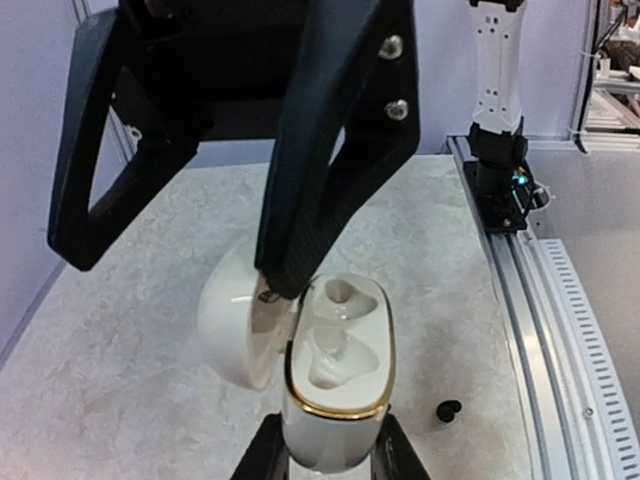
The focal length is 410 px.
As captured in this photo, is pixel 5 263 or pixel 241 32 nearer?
pixel 241 32

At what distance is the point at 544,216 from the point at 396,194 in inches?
9.90

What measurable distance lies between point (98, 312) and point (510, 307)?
0.58 m

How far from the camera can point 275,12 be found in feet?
0.34

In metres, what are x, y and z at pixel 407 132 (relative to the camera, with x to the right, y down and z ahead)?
(0.026, -0.031, 0.114)

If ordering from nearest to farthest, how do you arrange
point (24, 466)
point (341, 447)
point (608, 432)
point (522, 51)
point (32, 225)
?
point (341, 447)
point (608, 432)
point (24, 466)
point (32, 225)
point (522, 51)

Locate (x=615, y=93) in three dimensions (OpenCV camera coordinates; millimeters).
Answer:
(906, -440, 956)

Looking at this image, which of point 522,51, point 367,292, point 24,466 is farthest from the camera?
point 522,51

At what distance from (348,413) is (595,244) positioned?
0.61 meters

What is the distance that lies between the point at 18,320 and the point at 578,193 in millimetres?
995

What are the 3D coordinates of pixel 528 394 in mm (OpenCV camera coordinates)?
(222, 168, 374)

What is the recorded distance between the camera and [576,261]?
50.2cm

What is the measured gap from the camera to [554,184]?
64.4 cm

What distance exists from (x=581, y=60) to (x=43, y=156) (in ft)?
3.47

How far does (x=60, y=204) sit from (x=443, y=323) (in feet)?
1.47

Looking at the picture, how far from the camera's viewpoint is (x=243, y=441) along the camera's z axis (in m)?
0.38

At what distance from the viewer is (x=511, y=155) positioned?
0.55 metres

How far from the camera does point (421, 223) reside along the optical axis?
2.000ft

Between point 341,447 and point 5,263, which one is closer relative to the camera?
point 341,447

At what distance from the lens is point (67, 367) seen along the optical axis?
47.0 centimetres

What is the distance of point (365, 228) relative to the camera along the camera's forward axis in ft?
2.03

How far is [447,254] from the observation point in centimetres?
55.3

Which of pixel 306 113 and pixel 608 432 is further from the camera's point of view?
pixel 608 432
